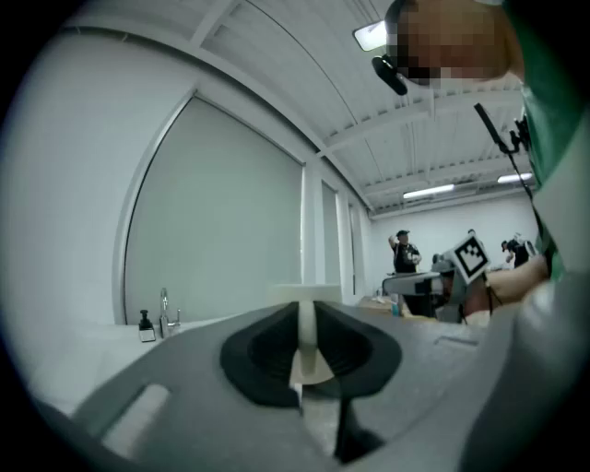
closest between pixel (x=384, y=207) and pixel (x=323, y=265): pixel (x=323, y=265)
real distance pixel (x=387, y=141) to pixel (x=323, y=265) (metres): 2.49
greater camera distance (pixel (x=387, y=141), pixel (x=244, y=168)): pixel (x=387, y=141)
